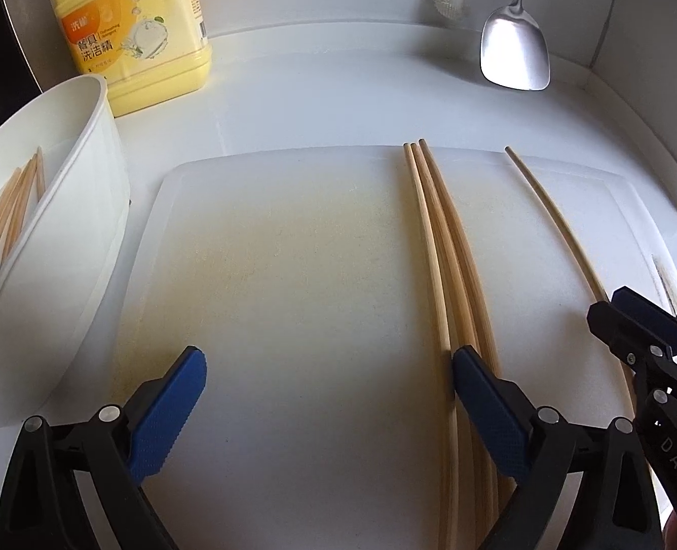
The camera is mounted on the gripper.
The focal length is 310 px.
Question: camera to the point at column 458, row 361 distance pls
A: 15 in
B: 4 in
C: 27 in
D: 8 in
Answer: B

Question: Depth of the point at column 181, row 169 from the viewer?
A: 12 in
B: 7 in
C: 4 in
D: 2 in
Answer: B

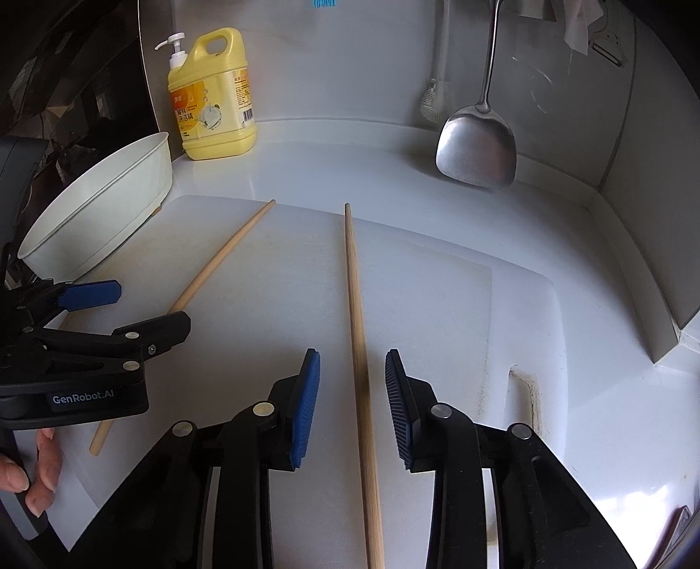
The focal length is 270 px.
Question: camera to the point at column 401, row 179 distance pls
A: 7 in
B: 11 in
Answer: B

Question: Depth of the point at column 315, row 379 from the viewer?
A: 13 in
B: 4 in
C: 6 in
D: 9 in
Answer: B

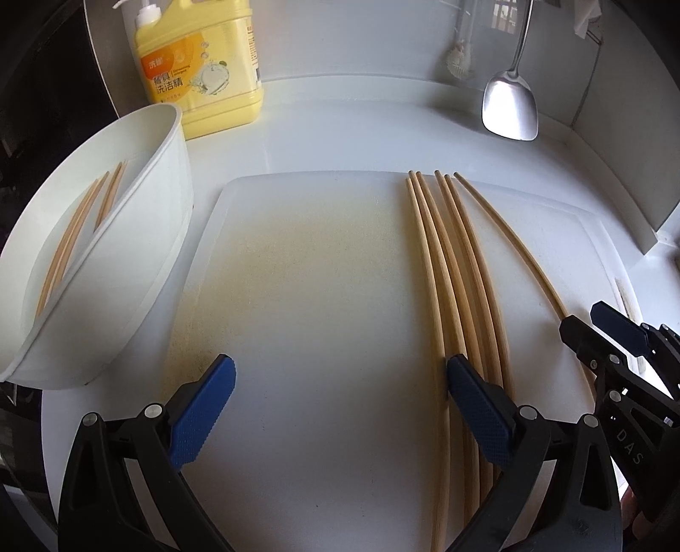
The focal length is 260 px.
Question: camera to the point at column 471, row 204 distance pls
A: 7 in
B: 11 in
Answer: A

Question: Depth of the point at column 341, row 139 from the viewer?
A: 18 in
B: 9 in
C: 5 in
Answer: B

